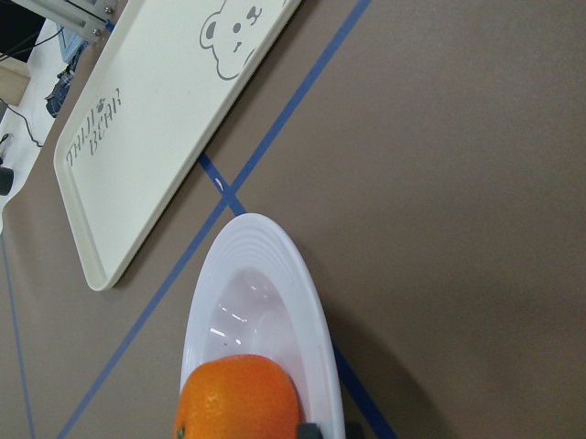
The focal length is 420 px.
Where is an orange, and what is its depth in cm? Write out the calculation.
Position in the image: (236, 397)
Edges: (180, 396), (297, 396)
Size in pixels = 297 - 180 = 117 px
Real size ~ 5.6 cm
Distance = focal length * real size / size in pixels = 420 * 5.6 / 117 = 20.1 cm
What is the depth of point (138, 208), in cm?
41.7
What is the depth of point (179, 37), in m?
0.43
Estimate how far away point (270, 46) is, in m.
0.33
